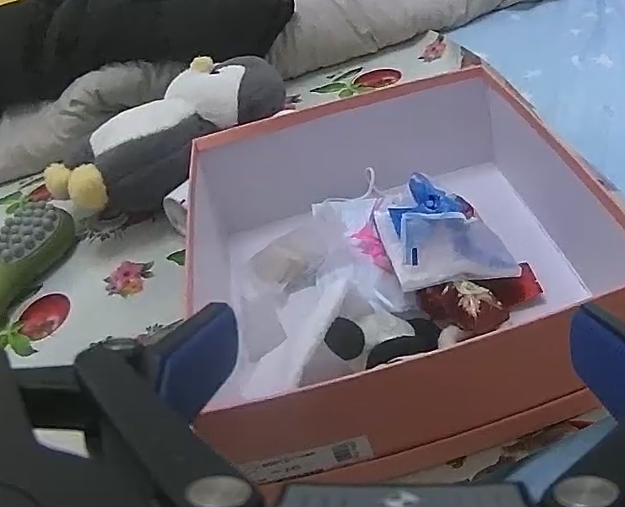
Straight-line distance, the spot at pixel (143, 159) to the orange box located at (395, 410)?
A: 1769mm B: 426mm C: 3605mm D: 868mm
B
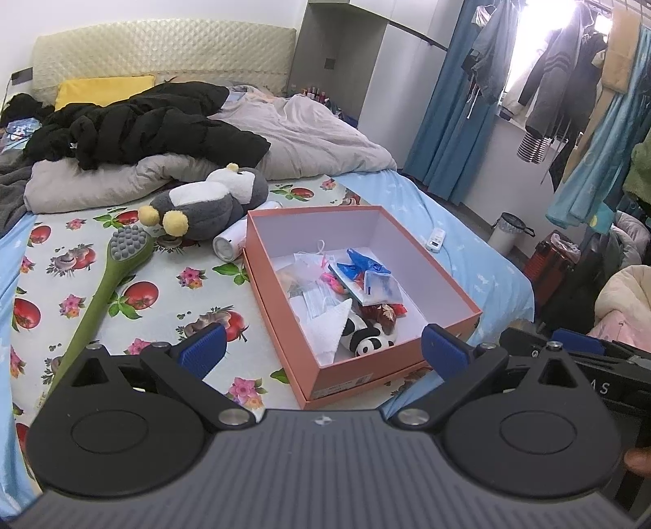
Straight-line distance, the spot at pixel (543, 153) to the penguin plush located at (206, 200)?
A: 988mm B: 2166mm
B
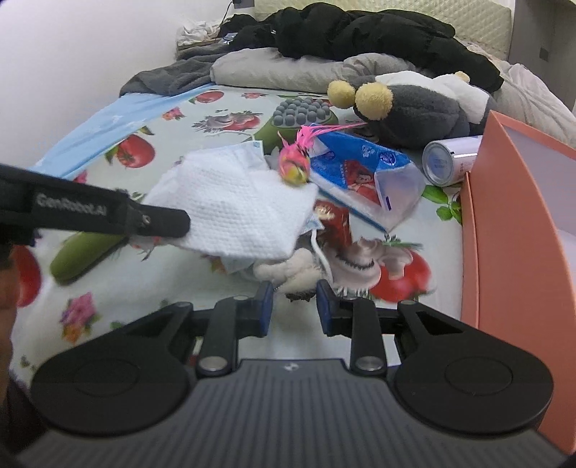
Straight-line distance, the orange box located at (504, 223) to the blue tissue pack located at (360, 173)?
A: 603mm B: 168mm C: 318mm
B
